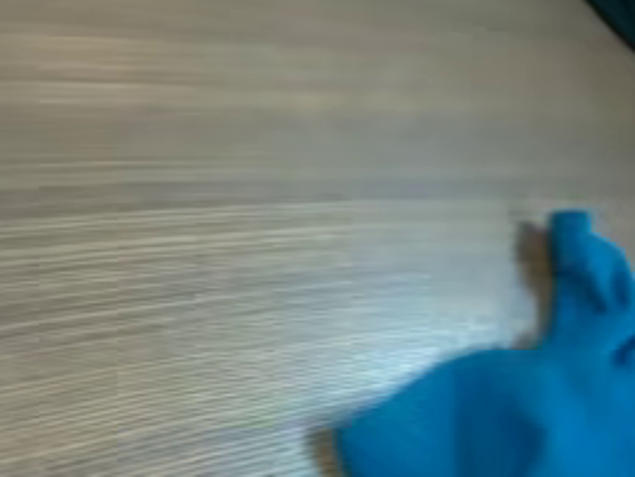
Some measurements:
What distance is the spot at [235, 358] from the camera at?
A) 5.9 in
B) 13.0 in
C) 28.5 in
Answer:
B
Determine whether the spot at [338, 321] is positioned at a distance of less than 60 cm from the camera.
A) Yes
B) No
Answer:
A
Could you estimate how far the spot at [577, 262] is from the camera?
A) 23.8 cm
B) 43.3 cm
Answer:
B
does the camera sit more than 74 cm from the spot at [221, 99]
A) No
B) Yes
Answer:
A
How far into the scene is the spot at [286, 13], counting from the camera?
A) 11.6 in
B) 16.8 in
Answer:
B
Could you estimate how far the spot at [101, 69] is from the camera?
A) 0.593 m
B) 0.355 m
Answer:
B
